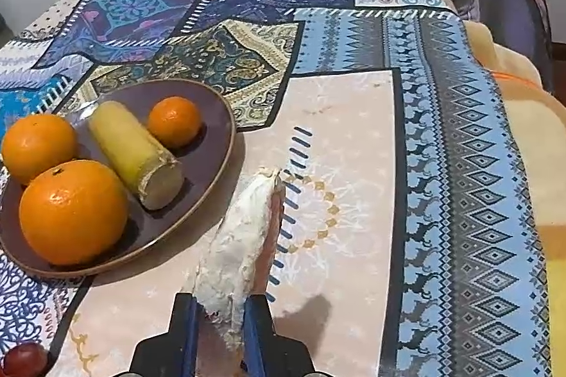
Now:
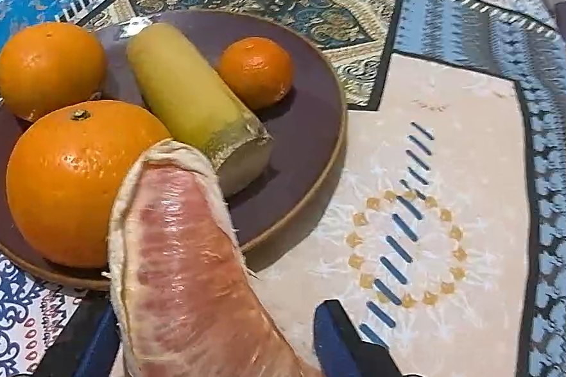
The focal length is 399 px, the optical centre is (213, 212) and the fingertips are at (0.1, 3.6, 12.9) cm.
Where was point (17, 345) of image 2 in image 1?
[39, 326]
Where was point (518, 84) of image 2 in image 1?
[397, 70]
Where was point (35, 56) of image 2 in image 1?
[27, 140]
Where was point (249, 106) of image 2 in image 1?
[167, 145]
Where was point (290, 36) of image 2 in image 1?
[199, 88]
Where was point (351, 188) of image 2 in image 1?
[246, 184]
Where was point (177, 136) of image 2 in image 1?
[122, 175]
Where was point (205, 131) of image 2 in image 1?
[135, 167]
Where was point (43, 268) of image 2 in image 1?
[51, 272]
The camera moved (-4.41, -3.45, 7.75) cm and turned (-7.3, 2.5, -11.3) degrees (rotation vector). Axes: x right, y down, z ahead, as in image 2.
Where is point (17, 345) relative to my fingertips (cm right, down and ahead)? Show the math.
Match in image 1: (39, 326)
Lens distortion: large, but it has little effect on this depth
With the camera's turn undone = (39, 326) rotated by (7.3, -2.5, 11.3) degrees = (8, 237)
Shift in y = 237 - 345 = -108 px
Pixels from centre = 237 - 212 = 25 px
Depth = (focal length × move down - pixels from centre × move ahead) / shift = (399 × (-3.45) - 25 × 7.75) / (-108) = (-1376.55 - 193.75) / (-108) = -1570.3 / (-108) = 14.5 cm
Right of the camera ≈ -8.2 cm
Down from the camera ≈ 5.6 cm
From the fingertips = (right, down, depth) - fingertips = (-8.2, 5.6, 14.5) - (0.1, 3.6, 12.9) = (-8.3, 2.0, 1.6) cm
Is that point where the fingertips would close? no
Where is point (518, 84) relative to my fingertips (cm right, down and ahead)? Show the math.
Match in image 1: (397, 70)
Lens distortion: too large to triangulate
Depth by eye ≈ 19.8 cm
Right of the camera ≈ 20.5 cm
Down from the camera ≈ -8.6 cm
From the fingertips = (right, down, depth) - fingertips = (20.5, -8.6, 19.8) - (0.1, 3.6, 12.9) = (20.4, -12.2, 6.9) cm
Is that point where the fingertips would close? no
